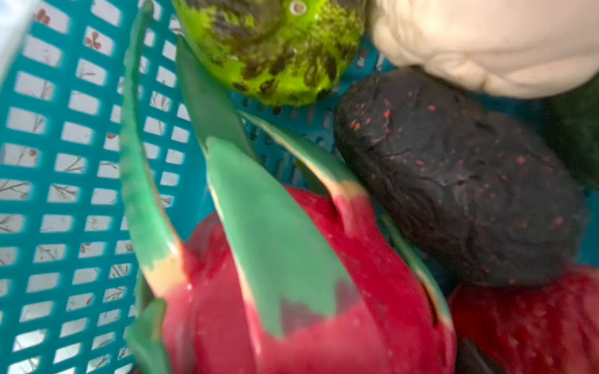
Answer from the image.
pixel (425, 304) distance to camera ... 3.0 inches
pixel (164, 171) distance to camera ... 5.6 inches
pixel (60, 93) distance to camera ... 4.0 inches
pixel (69, 43) distance to camera ... 4.0 inches
pixel (210, 155) distance to camera ... 2.9 inches
pixel (407, 289) distance to camera ... 2.9 inches
distance from camera to pixel (495, 205) ... 2.9 inches
